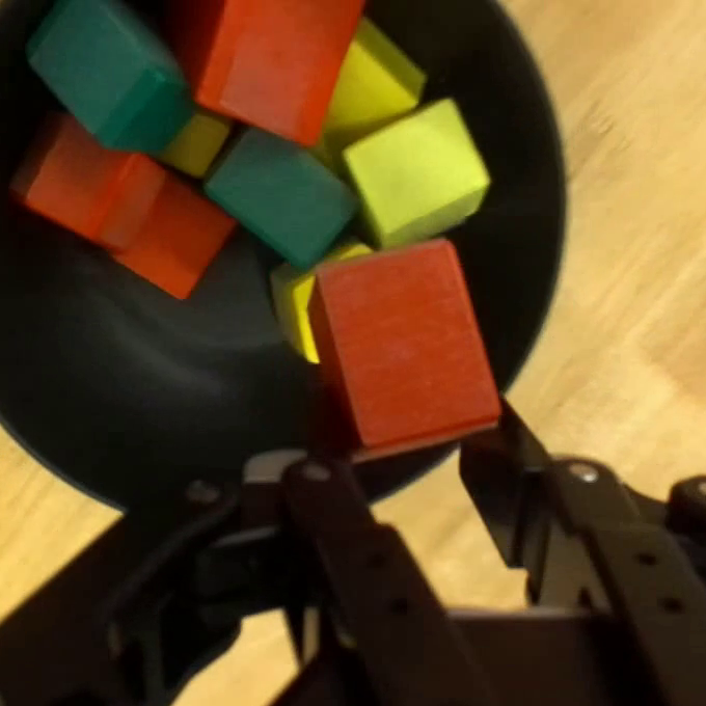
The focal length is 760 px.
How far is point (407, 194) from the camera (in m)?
0.219
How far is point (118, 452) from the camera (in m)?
0.241
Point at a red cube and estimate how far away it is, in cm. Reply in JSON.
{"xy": [274, 62], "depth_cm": 19.9}
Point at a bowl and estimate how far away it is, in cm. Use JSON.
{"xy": [109, 396], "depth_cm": 25.3}
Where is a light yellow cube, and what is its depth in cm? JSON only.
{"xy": [421, 171], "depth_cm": 21.8}
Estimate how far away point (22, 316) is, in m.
0.232
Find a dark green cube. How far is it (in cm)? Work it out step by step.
Position in the image: (283, 191)
Opposite edges: (230, 152), (337, 237)
Apparent size = sqrt((337 - 230)^2 + (237 - 152)^2) = 137 px
True size: about 4.0 cm
Distance from the camera = focal length * true size / apparent size = 760 * 4.0 / 137 = 22.2 cm
